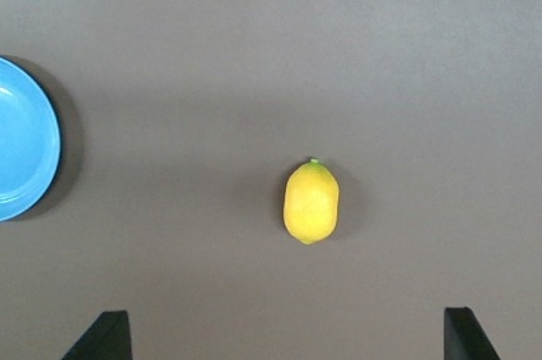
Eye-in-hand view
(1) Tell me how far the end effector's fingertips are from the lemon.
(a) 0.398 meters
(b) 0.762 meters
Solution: a
